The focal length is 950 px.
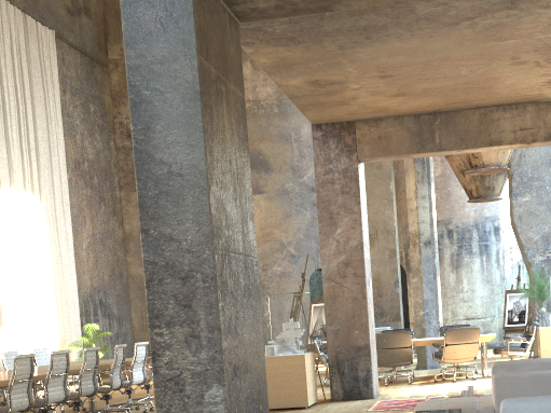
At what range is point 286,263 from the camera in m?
27.3

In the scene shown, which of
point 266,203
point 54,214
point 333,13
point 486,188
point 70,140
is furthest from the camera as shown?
point 266,203

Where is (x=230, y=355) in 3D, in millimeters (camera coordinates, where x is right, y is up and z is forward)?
(-282, -905, 5798)

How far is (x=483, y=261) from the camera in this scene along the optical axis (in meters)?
26.1

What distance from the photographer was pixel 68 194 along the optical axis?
80.9 feet

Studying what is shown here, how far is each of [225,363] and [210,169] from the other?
1.16 m

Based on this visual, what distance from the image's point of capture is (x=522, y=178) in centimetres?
1919

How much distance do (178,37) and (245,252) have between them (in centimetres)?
144

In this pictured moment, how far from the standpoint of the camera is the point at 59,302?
23270 mm

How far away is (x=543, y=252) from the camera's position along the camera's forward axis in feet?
62.2

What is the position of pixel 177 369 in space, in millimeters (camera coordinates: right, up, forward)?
(-593, -970, 5680)

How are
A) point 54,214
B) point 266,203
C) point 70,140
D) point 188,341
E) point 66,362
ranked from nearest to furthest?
1. point 188,341
2. point 66,362
3. point 54,214
4. point 70,140
5. point 266,203

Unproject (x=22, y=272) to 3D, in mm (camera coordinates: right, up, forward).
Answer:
(-5575, -1485, 21521)

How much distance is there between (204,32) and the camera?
6.03 meters

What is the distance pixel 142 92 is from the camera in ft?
19.3

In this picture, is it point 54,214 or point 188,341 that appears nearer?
point 188,341

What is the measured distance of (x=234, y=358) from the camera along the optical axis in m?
5.89

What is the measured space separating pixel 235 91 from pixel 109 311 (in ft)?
68.1

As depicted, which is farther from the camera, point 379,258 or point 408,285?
point 408,285

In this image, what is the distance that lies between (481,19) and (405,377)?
29.2 ft

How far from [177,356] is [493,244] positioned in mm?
21541

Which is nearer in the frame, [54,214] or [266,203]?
[54,214]

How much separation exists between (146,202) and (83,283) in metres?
19.9
